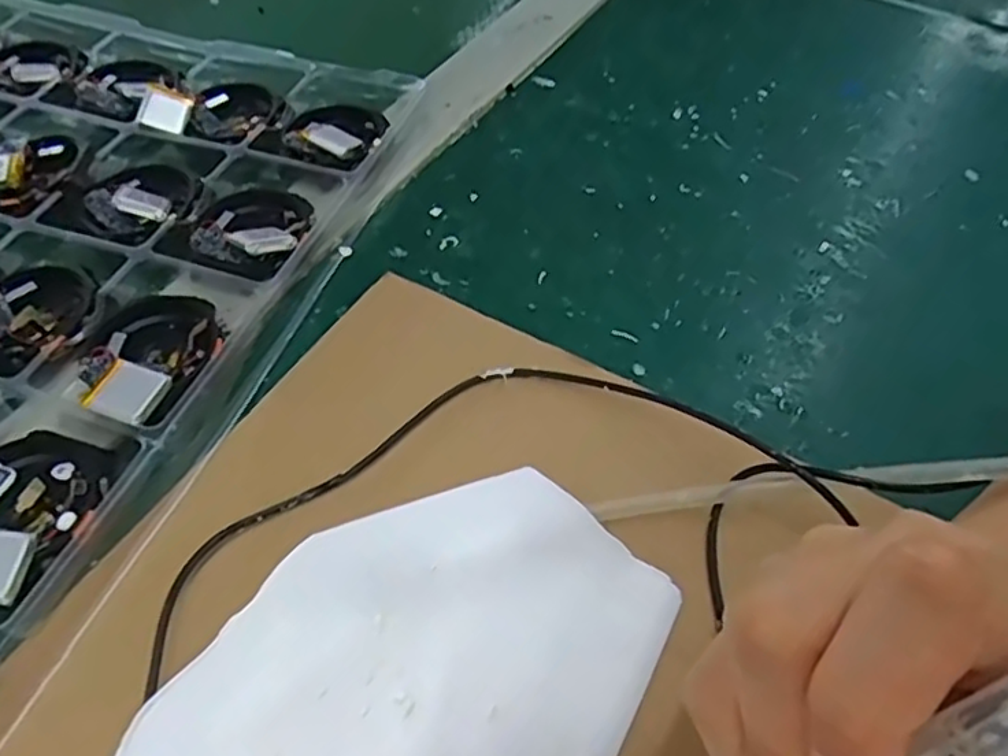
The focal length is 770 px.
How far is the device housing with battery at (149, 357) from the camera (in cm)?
28.3
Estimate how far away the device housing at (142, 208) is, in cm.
33.6
